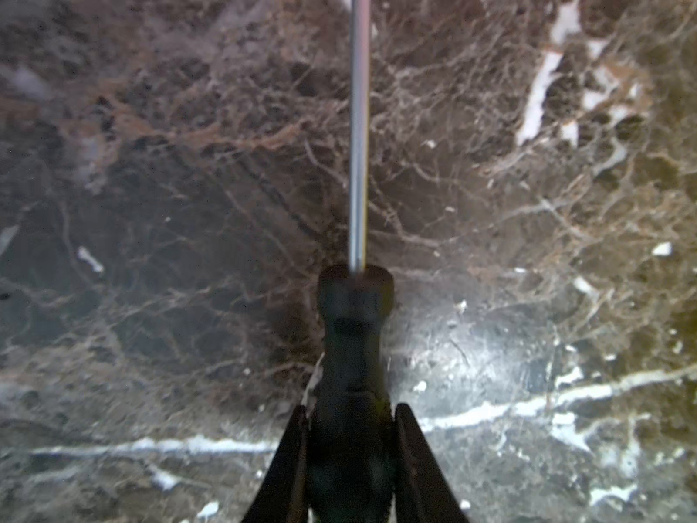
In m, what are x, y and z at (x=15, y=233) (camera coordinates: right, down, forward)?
(-0.104, -0.008, 0.094)

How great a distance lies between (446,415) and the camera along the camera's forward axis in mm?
109

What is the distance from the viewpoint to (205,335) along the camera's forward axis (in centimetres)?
10.1

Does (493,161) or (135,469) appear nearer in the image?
(493,161)

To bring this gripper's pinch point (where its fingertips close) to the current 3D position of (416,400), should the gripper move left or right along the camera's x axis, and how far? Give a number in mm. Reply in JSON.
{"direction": "right", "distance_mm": 23}

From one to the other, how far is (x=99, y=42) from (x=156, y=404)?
0.353 feet

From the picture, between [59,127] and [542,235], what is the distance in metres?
0.15

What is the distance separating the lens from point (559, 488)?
117 mm

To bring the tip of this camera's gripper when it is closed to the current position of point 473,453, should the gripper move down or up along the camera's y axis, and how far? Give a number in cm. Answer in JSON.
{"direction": "down", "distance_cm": 2.0}

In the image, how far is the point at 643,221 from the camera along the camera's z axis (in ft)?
0.31

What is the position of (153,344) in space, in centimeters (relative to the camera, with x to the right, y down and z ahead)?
(-6.6, 2.6, 10.2)

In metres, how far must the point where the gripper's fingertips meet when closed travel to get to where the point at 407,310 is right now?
0.04

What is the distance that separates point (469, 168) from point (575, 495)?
0.13 m

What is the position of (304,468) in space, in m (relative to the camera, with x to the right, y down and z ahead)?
(-0.010, 0.045, 0.069)

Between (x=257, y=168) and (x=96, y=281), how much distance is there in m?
0.06

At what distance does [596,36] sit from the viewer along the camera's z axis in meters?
0.08

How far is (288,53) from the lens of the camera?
0.08 metres

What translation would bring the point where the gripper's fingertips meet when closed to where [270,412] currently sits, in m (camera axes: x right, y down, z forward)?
(-0.030, 0.002, 0.012)

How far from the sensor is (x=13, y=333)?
3.95 inches

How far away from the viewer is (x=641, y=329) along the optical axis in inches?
4.08

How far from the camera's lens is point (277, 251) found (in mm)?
96

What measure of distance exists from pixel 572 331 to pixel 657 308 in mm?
31

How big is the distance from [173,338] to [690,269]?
7.09 inches

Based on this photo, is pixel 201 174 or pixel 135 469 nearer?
pixel 201 174
